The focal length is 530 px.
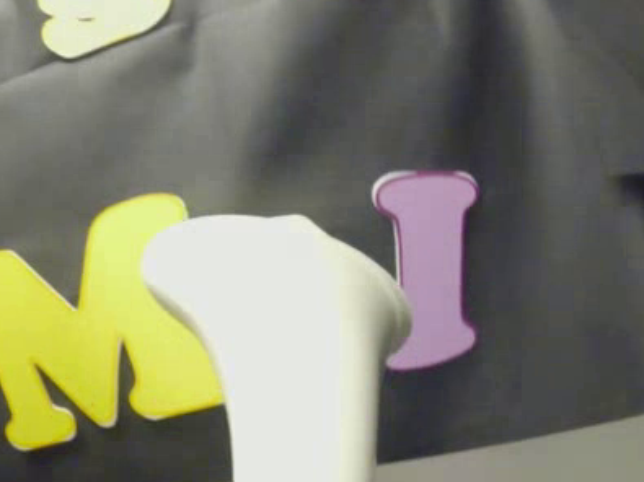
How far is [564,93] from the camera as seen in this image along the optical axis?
2.031 feet

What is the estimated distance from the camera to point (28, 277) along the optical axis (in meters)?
0.60

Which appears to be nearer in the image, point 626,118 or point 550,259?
point 626,118

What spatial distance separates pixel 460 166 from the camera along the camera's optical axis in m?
0.67

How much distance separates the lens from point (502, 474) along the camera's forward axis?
0.34 meters

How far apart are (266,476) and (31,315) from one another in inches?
23.81

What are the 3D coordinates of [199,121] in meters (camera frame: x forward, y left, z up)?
(0.656, 0.152, 0.186)

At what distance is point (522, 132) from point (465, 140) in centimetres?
8.0

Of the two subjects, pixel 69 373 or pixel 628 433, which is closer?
pixel 628 433

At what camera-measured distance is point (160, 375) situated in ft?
2.03

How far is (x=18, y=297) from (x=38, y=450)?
24.4 centimetres

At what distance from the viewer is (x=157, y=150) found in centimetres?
64.9

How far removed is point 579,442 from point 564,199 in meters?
0.39

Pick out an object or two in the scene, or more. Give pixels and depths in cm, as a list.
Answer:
- white garment steamer [295, 473]: 11.1 cm

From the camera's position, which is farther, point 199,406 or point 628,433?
point 199,406

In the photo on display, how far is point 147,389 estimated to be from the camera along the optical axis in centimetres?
61.5

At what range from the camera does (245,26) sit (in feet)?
2.18

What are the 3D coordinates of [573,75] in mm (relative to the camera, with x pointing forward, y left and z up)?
(603, -320, 275)
